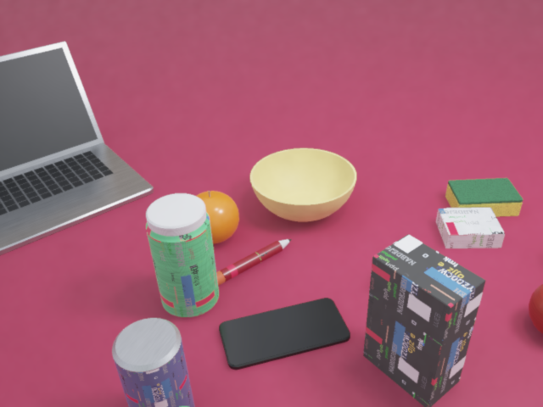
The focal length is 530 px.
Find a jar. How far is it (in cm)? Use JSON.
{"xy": [182, 254], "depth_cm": 63.6}
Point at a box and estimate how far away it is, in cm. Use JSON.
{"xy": [420, 318], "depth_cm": 52.9}
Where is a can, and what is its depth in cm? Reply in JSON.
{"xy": [153, 365], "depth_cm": 49.4}
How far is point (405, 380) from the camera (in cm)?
59.2
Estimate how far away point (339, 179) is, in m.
0.904
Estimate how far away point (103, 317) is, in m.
0.709
